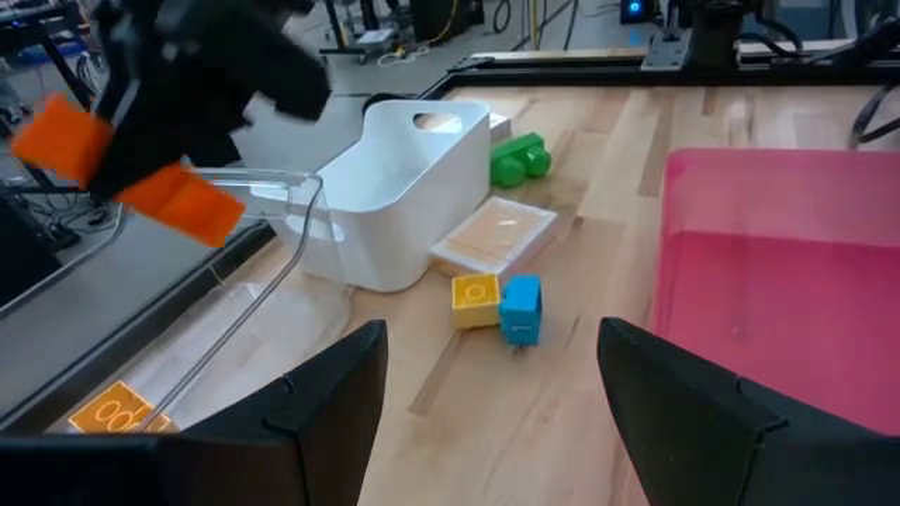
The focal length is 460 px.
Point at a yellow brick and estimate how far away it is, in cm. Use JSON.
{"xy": [476, 288], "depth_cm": 31.2}
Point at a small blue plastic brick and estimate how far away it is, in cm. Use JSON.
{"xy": [521, 304], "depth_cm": 28.2}
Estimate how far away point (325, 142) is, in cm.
281.3
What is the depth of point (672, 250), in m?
0.342
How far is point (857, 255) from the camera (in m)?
0.310
